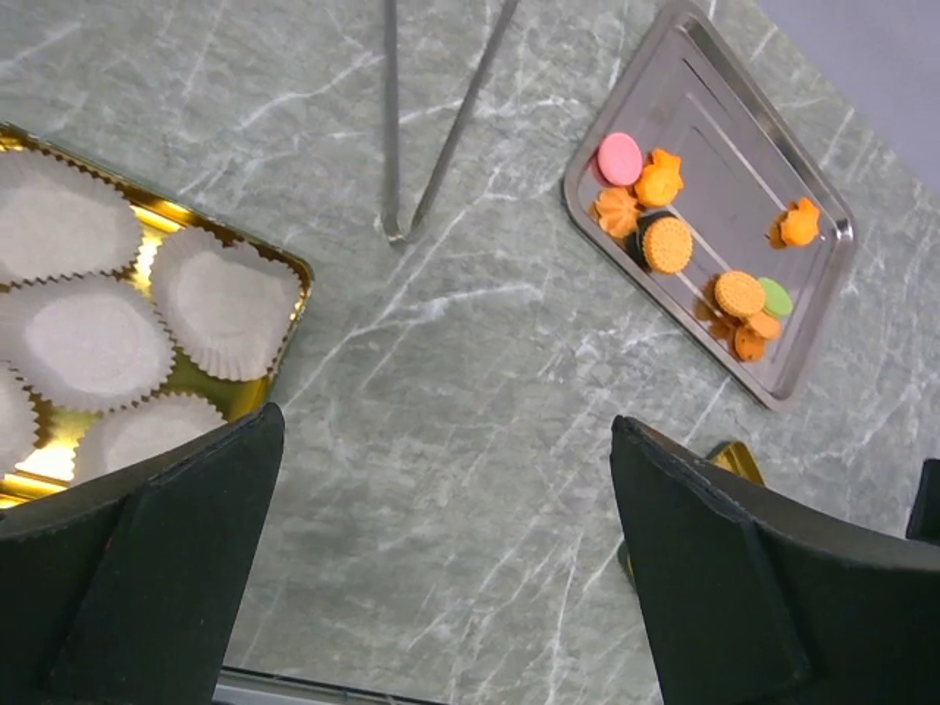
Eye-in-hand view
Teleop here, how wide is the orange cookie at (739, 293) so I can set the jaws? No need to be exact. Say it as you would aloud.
Forty-seven millimetres.
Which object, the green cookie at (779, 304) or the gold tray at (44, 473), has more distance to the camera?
The green cookie.
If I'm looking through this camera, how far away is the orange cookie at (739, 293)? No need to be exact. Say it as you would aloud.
Five hundred thirty-one millimetres.
